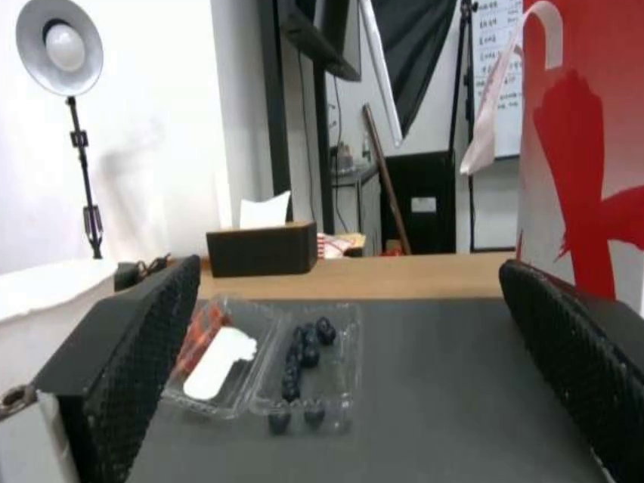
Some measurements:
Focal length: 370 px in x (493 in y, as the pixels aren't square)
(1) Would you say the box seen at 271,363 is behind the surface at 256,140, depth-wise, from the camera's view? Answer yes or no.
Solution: No.
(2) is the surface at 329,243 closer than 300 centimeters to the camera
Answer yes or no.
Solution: Yes.
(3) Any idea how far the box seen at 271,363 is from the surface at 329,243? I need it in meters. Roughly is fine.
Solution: About 0.96 meters.
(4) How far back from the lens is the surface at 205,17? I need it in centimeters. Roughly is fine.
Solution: About 84 centimeters.
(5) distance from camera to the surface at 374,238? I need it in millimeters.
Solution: About 2764 millimeters.
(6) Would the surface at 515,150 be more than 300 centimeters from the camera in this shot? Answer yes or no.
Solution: No.
